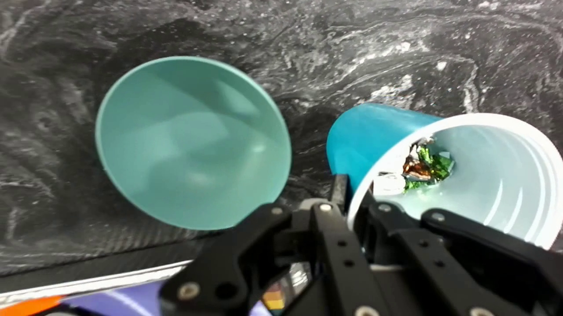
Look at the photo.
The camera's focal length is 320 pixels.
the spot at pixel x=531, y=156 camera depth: 15.4 cm.
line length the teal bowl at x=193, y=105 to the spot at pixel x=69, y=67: 12.1 cm.
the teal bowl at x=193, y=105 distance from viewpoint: 32.2 cm.
